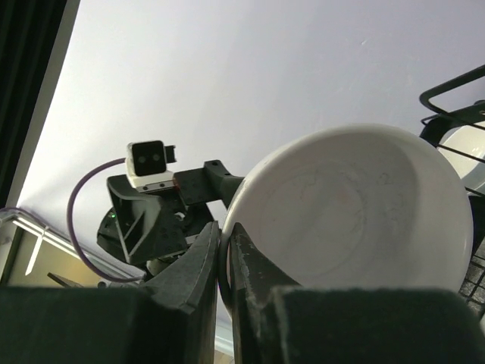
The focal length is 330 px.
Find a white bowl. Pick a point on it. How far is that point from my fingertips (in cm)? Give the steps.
Where the fingertips would meet: pixel (224, 226), depth ≈ 14.9 cm
White bowl: pixel (352, 210), depth ≈ 16.9 cm
Forward = object depth − fingertip depth = 16.9 − 14.9 = 2.0 cm
Right of the fingertips ≈ 6.6 cm
Down from the fingertips ≈ -0.6 cm
Straight-line distance = √(forward² + right² + down²) = √(2.0² + 6.6² + (-0.6)²) = 6.9 cm
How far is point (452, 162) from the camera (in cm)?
51.3
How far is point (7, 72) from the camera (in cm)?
202.0
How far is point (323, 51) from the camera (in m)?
0.719
